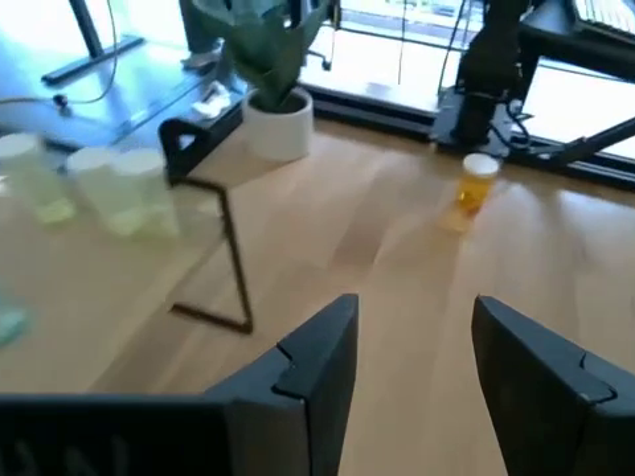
(1) Suppose you trimmed away the right half of the picture. Would most of the white cap at pixel x=482, y=165 remain?
Solution: No.
(2) Would the test x > width / 2 evaluate to true for the bottle at pixel x=13, y=151?
Solution: No.
(3) A crop window is centered on the bottle at pixel x=13, y=151. To re-center it on the white cap at pixel x=482, y=165, which way should it slide, right or left?
Solution: Right.
